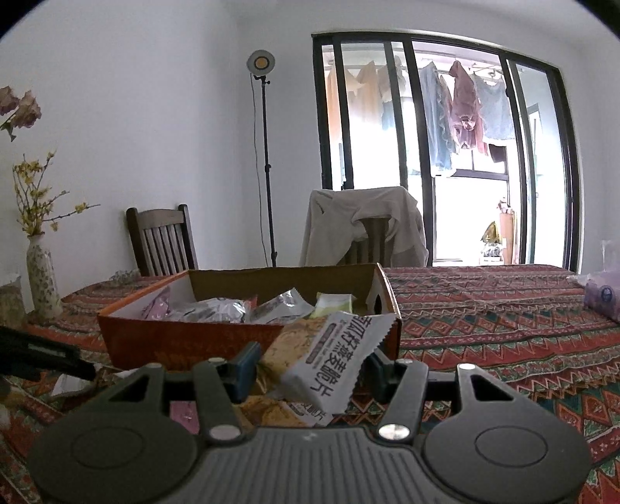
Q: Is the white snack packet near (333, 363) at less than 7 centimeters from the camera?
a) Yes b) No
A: b
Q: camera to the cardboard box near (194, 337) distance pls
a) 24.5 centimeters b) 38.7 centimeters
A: a
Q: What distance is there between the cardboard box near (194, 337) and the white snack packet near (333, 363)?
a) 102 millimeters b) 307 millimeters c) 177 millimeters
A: c
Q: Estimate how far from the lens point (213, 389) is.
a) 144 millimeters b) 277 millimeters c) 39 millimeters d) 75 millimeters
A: d
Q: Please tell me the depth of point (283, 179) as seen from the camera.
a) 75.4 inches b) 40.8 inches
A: a
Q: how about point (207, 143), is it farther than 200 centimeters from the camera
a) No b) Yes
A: a
